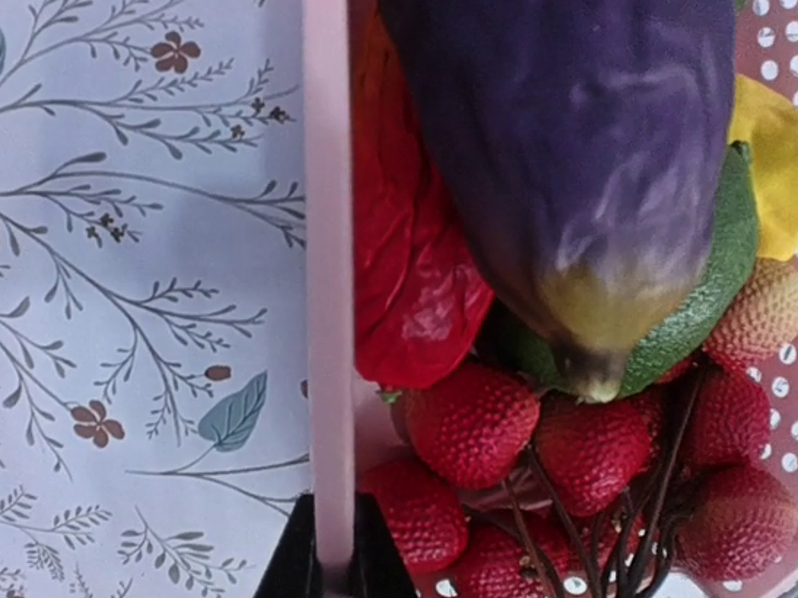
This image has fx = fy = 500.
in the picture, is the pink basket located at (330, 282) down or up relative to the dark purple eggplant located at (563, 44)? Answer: down
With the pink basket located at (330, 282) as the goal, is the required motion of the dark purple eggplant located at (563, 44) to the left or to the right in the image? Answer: left
